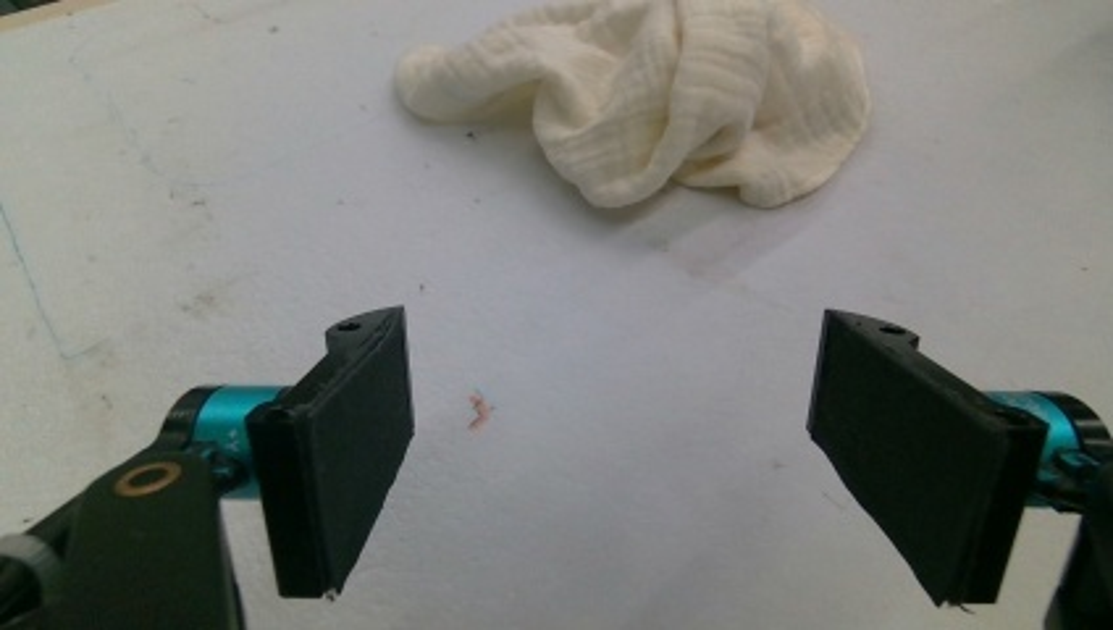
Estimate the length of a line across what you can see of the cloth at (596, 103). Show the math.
True size ≈ 21.2 cm
Edges: (402, 103), (870, 103)
Size in the image = 870 - 402 = 468 px
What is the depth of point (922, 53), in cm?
30.4
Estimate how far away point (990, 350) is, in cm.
18.7
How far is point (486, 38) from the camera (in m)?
0.243
